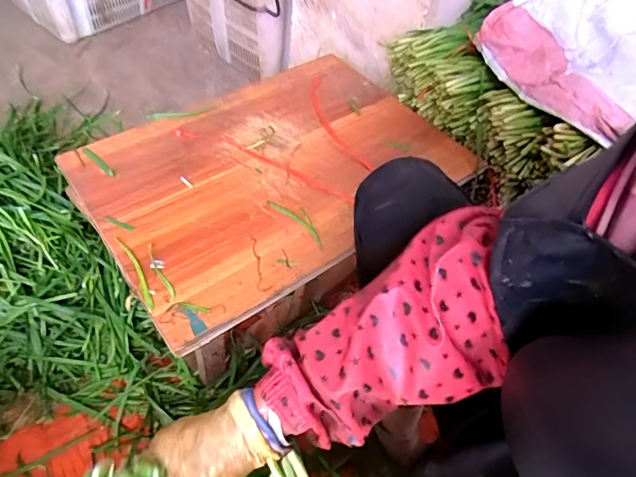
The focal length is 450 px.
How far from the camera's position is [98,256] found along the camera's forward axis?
788 mm

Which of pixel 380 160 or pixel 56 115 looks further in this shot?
pixel 56 115

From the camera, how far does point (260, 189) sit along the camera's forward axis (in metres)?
0.638

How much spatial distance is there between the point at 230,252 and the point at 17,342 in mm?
418

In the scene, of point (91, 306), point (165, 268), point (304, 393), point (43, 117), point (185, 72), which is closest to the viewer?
point (304, 393)

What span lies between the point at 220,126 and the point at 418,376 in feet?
1.723

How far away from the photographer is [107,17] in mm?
1235

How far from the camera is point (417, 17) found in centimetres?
77.5

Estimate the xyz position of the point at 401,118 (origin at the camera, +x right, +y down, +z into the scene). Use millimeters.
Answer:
(136, -199, 755)

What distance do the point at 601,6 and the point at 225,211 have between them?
622 millimetres

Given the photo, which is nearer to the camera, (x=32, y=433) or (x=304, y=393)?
(x=304, y=393)

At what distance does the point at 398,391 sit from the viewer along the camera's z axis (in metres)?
0.326

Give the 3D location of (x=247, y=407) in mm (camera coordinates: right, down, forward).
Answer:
(-53, 124, 328)

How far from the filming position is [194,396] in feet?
2.335

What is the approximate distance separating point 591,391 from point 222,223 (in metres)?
0.472

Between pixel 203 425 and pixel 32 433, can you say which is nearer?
pixel 203 425

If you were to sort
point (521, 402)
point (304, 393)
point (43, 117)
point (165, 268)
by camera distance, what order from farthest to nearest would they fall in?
point (43, 117), point (165, 268), point (304, 393), point (521, 402)

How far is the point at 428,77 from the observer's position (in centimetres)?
74.9

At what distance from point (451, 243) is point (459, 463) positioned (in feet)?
0.552

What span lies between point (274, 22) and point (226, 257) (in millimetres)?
706

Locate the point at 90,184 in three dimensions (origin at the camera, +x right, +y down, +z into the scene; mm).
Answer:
(-315, -75, 598)

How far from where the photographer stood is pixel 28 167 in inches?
30.68

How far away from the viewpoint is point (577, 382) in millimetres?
206
